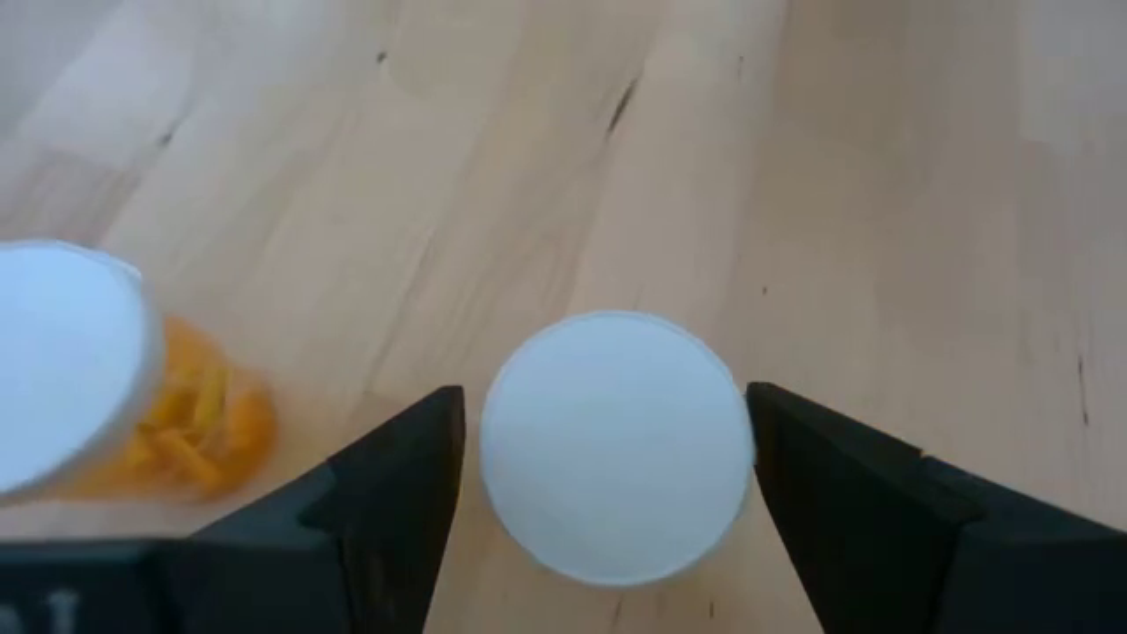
Q: i wonder if the white cap at 620,442 is wider than 0.8 inches
(yes/no)
A: yes
Q: what depth is the white cap at 620,442 at
No need to be exact.
A: 4 inches
